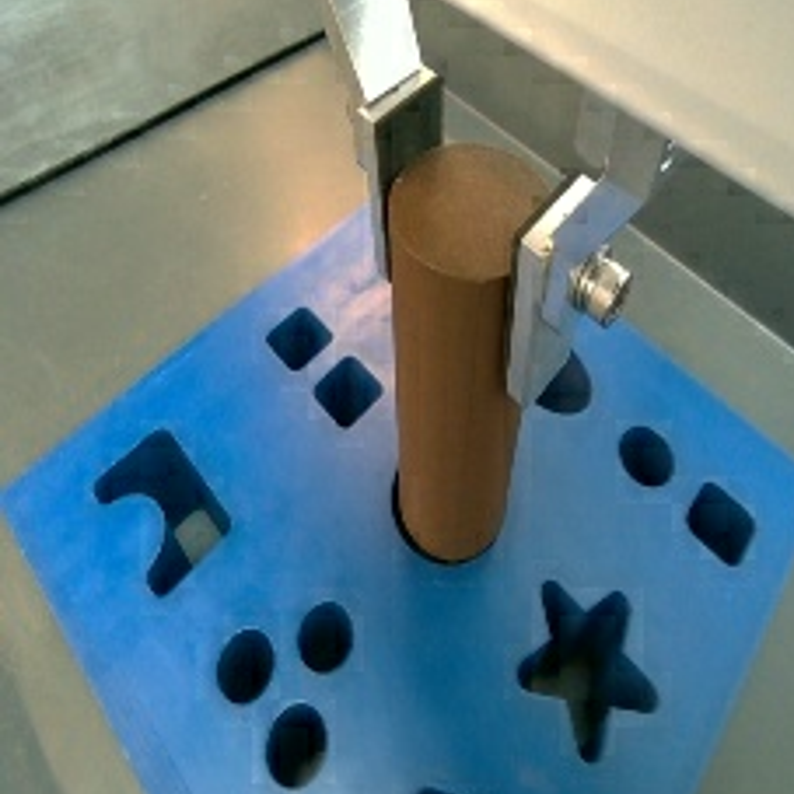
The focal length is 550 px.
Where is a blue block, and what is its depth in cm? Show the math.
Position in the image: (243, 487)
Edges: (61, 447), (722, 726)
Size in the image = √((722 − 61)² + (726 − 447)²) = 717 px
Real size ≈ 25.0 cm
Distance from the camera = focal length × real size ÷ size in the image = 550 × 25.0 ÷ 717 = 19.2 cm
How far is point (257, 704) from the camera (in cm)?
17.1
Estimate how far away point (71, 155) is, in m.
0.373
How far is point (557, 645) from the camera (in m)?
0.211
